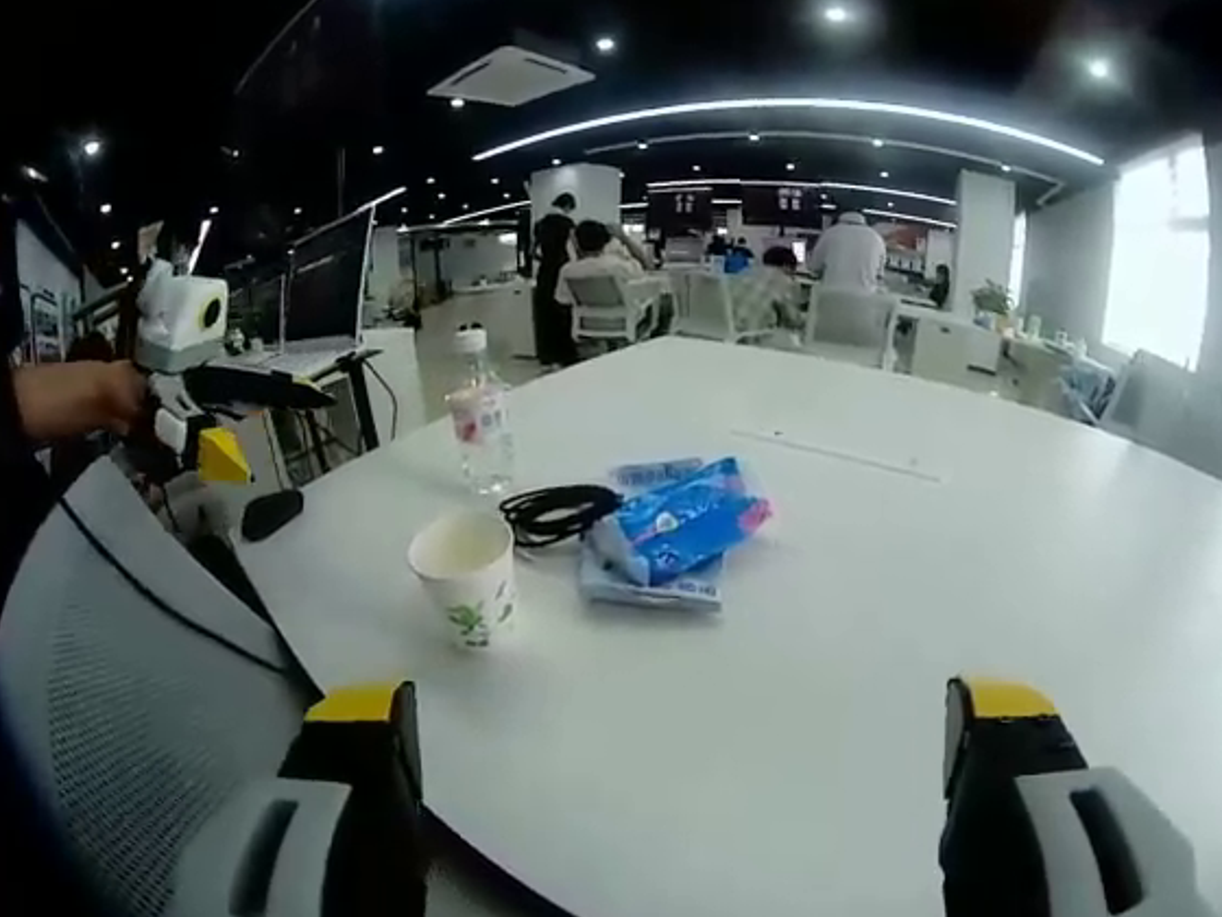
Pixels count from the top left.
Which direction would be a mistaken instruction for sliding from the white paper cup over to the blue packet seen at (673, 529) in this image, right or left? Left.
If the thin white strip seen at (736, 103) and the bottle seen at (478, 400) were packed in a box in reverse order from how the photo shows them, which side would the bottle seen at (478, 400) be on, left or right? Right.
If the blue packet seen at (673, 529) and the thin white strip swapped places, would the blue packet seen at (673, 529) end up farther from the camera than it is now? Yes.
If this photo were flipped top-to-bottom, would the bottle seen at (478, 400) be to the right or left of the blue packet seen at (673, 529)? Left.
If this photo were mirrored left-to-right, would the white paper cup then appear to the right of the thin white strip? Yes.
